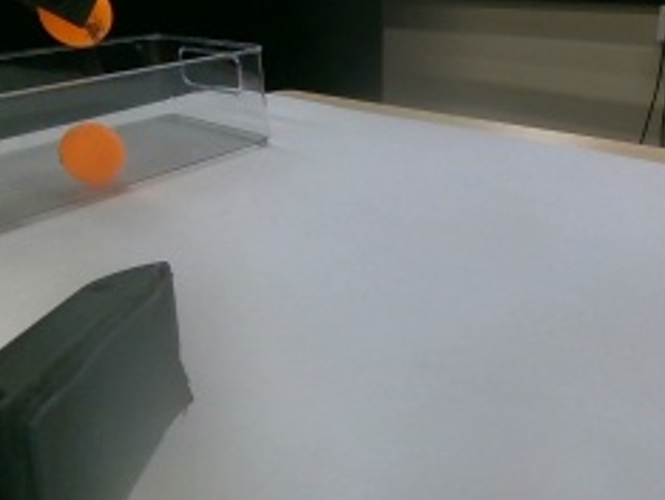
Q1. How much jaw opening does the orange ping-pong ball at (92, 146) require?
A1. Approx. 3.6 centimeters.

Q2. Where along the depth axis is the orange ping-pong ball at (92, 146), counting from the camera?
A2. Approx. 38.5 centimeters.

